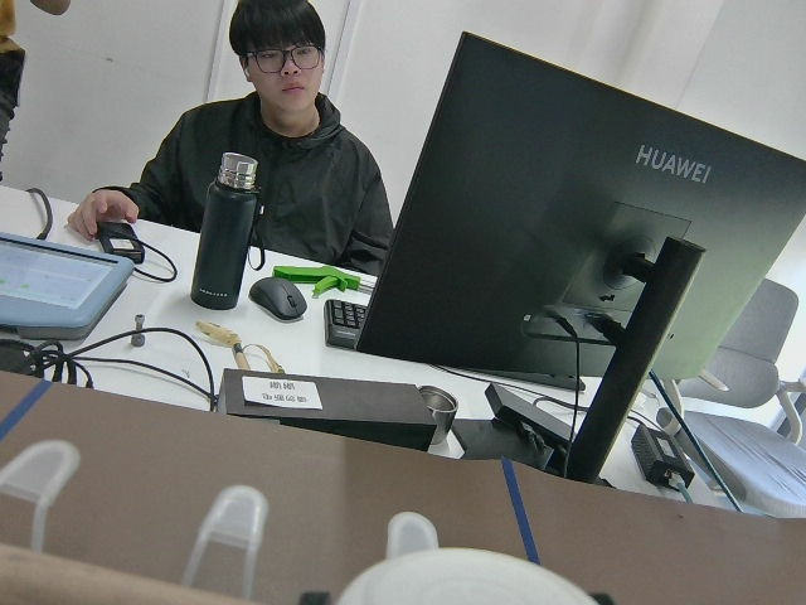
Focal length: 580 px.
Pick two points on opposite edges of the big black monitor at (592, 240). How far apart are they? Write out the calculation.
Real span ≈ 31.3 cm
Endpoints: (546, 372), (642, 99)
Apparent span = √((642 - 546)² + (372 - 99)²) = 289 px
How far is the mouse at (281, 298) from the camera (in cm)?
96.7
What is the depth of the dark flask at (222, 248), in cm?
85.3
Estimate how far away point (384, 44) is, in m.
2.113
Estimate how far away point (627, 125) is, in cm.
55.5
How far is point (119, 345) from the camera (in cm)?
71.9
